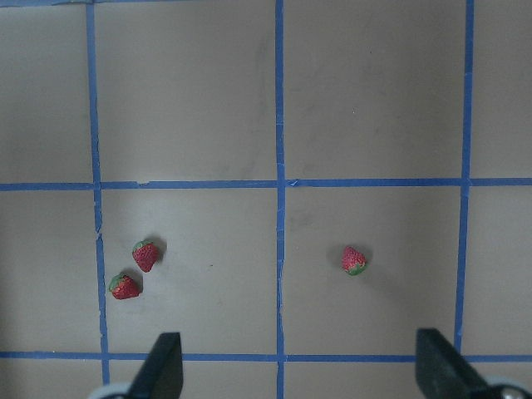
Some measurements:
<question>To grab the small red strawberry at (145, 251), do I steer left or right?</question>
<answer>Left</answer>
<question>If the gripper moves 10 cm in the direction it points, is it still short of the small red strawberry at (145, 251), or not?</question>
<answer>Yes</answer>
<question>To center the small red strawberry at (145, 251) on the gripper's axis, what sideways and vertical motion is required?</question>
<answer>Left: 17.0 cm; down: 4.1 cm</answer>
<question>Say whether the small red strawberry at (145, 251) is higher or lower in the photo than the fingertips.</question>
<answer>Higher</answer>
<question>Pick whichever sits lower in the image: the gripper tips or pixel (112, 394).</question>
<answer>Pixel (112, 394)</answer>
